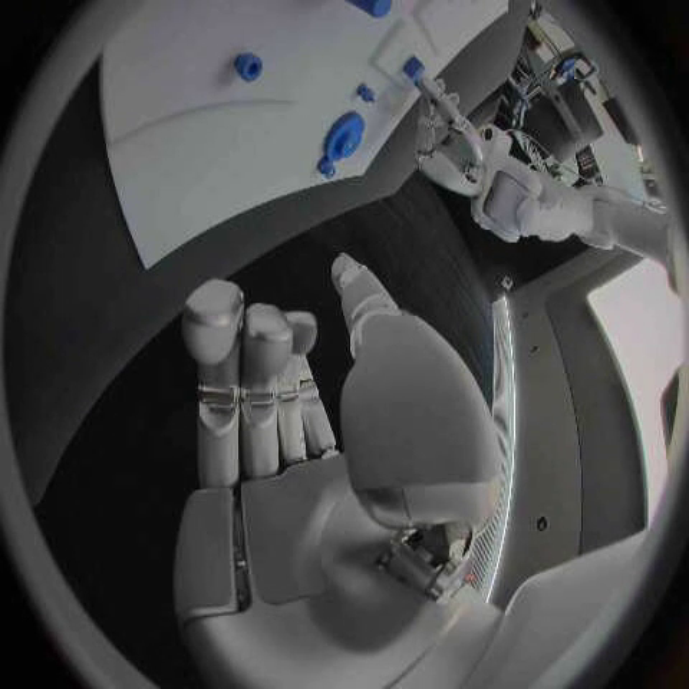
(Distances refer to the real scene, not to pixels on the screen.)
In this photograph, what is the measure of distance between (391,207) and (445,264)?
2.371ft

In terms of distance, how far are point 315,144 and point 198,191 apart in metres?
0.136

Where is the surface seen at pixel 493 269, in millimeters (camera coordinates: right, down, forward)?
(2190, -848, 2174)

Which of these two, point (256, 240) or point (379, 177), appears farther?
point (379, 177)

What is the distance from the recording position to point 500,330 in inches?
78.66

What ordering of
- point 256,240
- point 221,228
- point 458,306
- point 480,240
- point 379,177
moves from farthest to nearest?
point 480,240 → point 458,306 → point 379,177 → point 256,240 → point 221,228

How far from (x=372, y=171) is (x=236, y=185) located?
345 millimetres

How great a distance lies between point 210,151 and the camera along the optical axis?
9.6 cm

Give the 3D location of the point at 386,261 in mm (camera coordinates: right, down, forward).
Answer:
(282, -390, 1097)

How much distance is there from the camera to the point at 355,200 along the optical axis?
44.9 centimetres

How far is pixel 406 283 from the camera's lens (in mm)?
1174

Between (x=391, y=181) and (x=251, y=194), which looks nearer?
(x=251, y=194)

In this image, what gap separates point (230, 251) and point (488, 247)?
3051 millimetres

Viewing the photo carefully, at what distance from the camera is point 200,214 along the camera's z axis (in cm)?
13.5

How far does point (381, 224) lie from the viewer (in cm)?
113.0

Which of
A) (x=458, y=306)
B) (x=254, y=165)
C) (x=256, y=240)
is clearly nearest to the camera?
(x=254, y=165)

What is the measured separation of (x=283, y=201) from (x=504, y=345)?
2650 mm

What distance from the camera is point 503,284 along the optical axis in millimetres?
2180

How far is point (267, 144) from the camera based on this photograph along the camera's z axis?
133 millimetres

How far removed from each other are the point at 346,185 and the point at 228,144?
29.4 centimetres

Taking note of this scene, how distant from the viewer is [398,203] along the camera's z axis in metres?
1.312

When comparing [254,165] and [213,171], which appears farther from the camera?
[254,165]

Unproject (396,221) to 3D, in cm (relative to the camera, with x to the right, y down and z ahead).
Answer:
(41.0, -69.6, 124.7)
